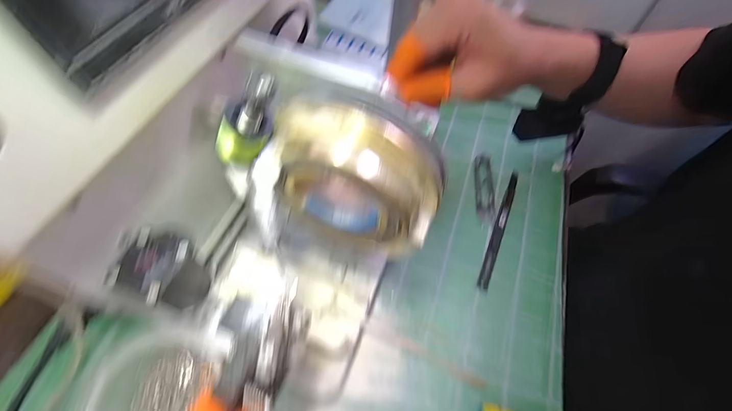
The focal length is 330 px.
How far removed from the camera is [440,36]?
236 mm

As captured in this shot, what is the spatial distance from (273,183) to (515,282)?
0.271 metres

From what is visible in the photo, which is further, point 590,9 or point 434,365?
point 590,9

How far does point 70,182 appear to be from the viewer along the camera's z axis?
0.483 feet

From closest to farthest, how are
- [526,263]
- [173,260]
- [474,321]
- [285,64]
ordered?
1. [285,64]
2. [173,260]
3. [474,321]
4. [526,263]

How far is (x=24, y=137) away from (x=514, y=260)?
1.242 feet

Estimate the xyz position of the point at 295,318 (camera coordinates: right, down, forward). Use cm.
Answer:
(-3.9, 6.2, 18.2)

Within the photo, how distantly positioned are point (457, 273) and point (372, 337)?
10.8 cm

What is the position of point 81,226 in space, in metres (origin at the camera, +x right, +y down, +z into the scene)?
(-0.190, 0.014, 0.221)

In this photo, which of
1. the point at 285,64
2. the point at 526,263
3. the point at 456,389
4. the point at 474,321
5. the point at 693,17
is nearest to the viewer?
the point at 285,64

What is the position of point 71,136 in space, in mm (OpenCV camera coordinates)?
(-126, -30, 142)

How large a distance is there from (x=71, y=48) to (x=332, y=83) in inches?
4.27

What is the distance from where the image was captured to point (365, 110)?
0.170 m

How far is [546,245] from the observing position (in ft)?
1.201

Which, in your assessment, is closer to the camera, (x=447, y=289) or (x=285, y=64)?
(x=285, y=64)

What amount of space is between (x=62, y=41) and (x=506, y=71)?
0.255 m

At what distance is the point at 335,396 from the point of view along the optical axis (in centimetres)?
27.1

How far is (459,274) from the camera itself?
33.8 cm

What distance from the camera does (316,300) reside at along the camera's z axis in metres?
0.290

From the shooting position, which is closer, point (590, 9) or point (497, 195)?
point (497, 195)

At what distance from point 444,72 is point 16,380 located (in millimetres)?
434

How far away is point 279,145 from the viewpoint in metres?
0.187

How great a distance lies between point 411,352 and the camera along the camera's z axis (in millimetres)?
300
